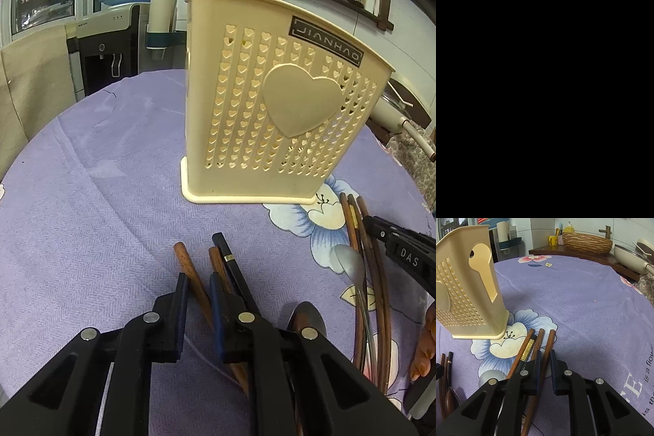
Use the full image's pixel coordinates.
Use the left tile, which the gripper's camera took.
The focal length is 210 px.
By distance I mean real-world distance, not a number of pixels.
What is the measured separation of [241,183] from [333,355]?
0.444ft

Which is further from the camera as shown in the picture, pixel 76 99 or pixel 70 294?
pixel 76 99

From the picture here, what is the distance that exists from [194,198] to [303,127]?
0.331 ft

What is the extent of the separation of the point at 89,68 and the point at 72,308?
3.150 feet

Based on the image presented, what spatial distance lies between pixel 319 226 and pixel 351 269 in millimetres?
51

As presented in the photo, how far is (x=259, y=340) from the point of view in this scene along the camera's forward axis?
0.06 m

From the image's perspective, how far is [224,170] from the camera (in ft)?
0.49

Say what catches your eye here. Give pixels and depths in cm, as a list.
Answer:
- purple-clothed counter (65, 234): 12.9 cm
- reddish chopstick (190, 268): 13.1 cm
- black chopstick (230, 264): 13.6 cm
- steel spoon (349, 264): 15.0 cm
- cream holder (267, 134): 12.6 cm

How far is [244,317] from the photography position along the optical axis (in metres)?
0.08

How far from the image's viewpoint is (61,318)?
0.09 m

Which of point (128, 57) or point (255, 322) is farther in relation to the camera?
point (128, 57)

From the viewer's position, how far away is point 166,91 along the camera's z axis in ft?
1.03

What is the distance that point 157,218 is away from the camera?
6.04 inches

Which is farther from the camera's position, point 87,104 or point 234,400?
point 87,104

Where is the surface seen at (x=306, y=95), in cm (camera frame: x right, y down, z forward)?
(5.4, -7.3, 9.9)

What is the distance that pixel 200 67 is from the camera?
0.277 ft

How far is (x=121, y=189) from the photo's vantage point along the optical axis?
0.541ft

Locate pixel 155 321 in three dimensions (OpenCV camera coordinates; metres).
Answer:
(-0.024, 0.040, 0.070)
